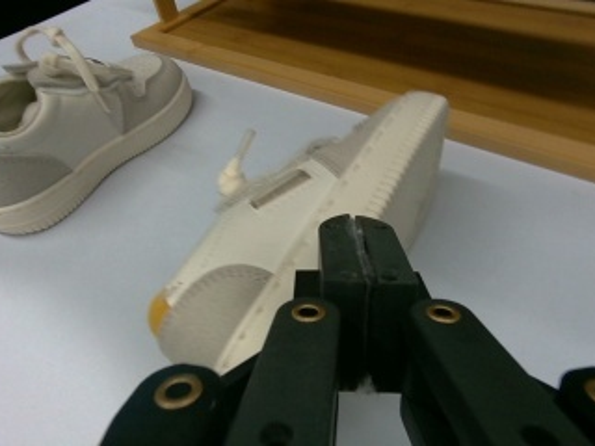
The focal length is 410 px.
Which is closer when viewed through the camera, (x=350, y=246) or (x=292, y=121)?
(x=350, y=246)

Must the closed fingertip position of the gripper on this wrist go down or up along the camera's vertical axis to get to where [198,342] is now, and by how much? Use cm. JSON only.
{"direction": "down", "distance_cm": 2.6}

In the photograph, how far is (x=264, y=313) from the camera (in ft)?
0.318

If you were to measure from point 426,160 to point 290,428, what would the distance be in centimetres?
13.5

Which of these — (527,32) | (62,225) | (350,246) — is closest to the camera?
(350,246)

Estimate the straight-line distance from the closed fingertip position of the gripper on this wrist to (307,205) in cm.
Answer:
3.2

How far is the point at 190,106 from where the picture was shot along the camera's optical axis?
31.0cm

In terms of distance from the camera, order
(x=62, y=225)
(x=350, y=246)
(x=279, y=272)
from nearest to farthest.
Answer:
1. (x=350, y=246)
2. (x=279, y=272)
3. (x=62, y=225)

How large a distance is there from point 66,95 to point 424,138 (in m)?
0.194

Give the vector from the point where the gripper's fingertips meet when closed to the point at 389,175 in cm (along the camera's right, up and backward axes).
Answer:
(1.8, 2.3, -2.7)

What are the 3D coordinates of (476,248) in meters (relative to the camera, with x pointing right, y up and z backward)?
(0.090, -0.013, -0.197)

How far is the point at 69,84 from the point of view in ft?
0.751

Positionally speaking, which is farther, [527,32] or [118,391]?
[527,32]

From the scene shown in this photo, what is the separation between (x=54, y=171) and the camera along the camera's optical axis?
232mm

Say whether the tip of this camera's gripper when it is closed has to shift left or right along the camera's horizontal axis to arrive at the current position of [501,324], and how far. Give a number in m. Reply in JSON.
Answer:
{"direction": "right", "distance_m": 0.074}

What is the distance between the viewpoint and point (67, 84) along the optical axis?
22.8cm

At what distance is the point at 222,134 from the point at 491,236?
7.37 inches

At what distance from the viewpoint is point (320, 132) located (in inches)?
10.80

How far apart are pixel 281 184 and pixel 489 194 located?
0.134m

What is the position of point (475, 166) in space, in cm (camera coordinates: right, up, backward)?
(10.6, 3.4, -23.5)

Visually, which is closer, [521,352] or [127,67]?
[521,352]

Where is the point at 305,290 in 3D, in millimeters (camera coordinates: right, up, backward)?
(2, -15, -88)

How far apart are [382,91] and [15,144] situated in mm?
222

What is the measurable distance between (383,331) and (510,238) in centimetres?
15.2

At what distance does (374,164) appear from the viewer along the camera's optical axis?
14.2cm

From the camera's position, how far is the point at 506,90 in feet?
0.900

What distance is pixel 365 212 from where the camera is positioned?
11.8 centimetres
